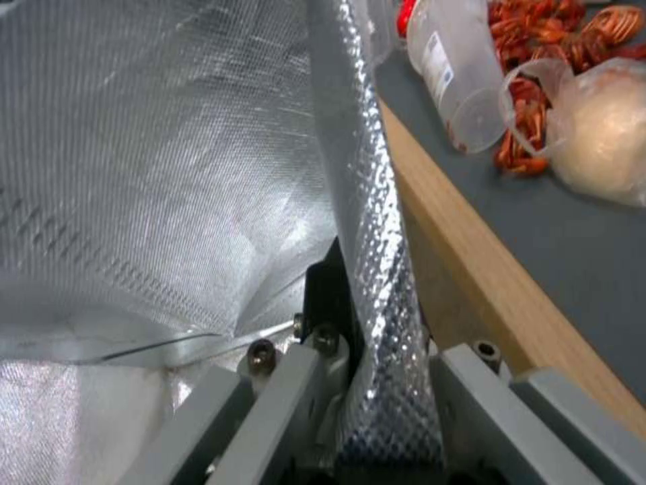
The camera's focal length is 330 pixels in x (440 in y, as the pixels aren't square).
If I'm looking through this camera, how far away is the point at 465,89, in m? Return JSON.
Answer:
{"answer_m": 0.290}
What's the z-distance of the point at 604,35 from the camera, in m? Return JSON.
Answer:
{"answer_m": 0.363}
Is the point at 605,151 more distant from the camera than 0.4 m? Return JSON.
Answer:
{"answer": false}
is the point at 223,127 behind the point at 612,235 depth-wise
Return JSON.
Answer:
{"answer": false}
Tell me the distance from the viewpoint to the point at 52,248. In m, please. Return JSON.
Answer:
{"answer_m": 0.136}
